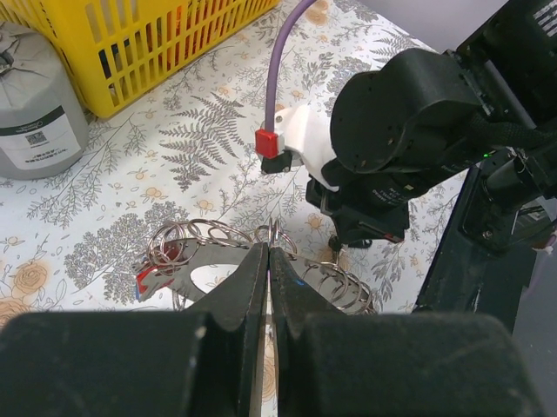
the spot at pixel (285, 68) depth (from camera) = 52.0 cm
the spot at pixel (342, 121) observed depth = 20.6 cm
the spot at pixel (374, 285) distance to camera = 40.0 cm
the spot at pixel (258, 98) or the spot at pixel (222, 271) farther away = The spot at pixel (258, 98)
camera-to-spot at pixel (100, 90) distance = 35.7 cm
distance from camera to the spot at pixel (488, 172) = 50.7 cm
